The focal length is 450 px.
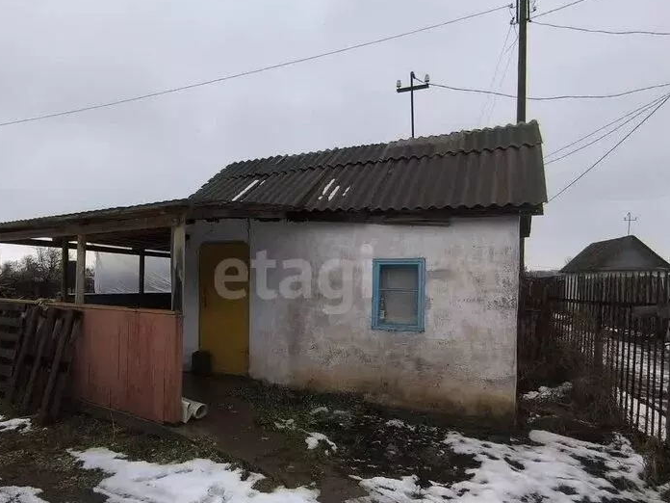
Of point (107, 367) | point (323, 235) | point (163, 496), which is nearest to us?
point (163, 496)

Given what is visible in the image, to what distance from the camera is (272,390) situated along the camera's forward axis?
6257mm

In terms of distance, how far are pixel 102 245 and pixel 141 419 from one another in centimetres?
478

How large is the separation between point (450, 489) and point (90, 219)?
207 inches

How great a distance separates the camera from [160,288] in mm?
9855

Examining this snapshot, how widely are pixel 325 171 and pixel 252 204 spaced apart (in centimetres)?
275

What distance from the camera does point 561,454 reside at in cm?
480

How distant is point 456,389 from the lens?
5.76 m

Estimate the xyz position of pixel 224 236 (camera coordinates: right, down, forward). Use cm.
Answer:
(-182, -23, 722)

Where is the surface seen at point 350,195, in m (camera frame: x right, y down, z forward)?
(0.21, -0.81, 6.73)

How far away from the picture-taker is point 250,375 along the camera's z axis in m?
6.84

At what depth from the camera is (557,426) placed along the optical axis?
5673 millimetres

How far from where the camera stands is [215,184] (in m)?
9.08

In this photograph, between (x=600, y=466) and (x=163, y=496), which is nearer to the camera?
(x=163, y=496)

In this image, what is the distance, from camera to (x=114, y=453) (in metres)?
4.27

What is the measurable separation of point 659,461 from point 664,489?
0.35m

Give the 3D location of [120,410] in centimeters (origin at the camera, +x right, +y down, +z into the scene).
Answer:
(-258, 192, 506)

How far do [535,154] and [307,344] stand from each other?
417cm

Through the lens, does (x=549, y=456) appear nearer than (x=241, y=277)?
Yes

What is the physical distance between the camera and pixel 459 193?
6135 millimetres

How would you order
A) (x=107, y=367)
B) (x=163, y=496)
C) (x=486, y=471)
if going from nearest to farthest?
1. (x=163, y=496)
2. (x=486, y=471)
3. (x=107, y=367)

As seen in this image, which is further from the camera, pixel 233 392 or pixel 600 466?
pixel 233 392

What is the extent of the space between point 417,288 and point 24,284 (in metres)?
15.4
